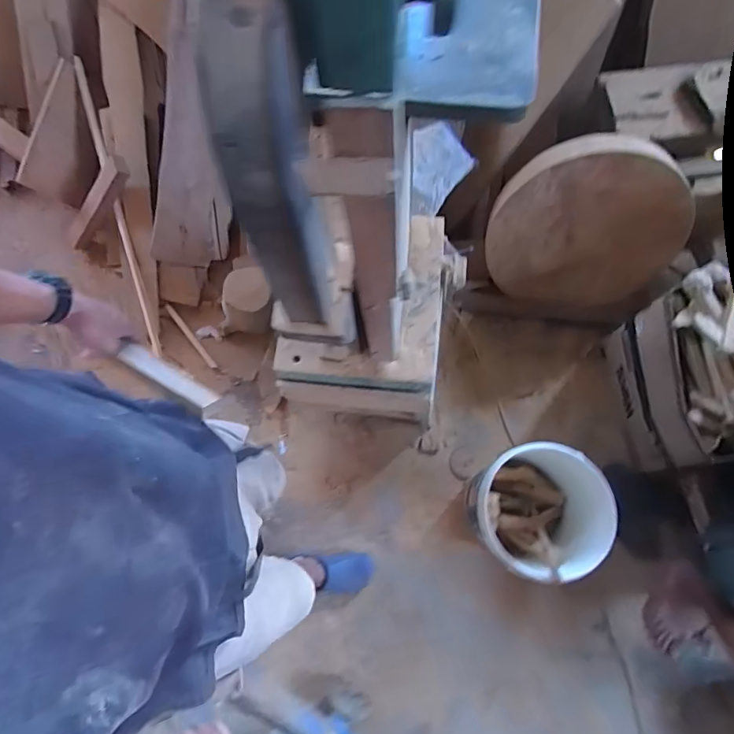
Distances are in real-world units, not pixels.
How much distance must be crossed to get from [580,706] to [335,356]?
1.18 m

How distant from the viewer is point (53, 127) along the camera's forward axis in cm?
144.3

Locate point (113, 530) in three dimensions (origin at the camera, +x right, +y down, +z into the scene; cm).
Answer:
(-17.2, 11.2, 30.0)

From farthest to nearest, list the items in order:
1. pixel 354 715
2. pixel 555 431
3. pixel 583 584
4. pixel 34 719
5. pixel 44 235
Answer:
1. pixel 44 235
2. pixel 555 431
3. pixel 583 584
4. pixel 354 715
5. pixel 34 719

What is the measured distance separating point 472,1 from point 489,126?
73.6 cm

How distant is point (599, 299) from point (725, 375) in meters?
0.44

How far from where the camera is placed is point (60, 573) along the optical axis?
0.26m

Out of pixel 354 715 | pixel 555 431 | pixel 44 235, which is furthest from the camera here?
pixel 44 235

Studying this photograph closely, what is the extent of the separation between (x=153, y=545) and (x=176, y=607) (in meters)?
0.08

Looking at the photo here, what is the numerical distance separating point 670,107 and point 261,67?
1.31 m

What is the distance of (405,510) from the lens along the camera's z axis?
52.69 inches

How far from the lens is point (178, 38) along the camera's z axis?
1.20 meters

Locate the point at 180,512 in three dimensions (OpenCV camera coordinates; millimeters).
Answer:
(-157, 123, 370)

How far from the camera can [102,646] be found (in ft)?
1.01

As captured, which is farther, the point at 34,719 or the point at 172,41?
the point at 172,41

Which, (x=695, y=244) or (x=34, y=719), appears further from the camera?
(x=695, y=244)

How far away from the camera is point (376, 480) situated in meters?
1.38

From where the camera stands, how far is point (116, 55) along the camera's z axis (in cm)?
136.0

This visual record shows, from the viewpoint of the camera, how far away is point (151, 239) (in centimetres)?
151.5

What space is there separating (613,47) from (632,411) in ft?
3.67

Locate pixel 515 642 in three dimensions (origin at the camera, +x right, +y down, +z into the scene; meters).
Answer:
(0.416, 0.770, 1.216)

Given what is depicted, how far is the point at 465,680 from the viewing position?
1.22 metres

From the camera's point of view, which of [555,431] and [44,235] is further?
[44,235]
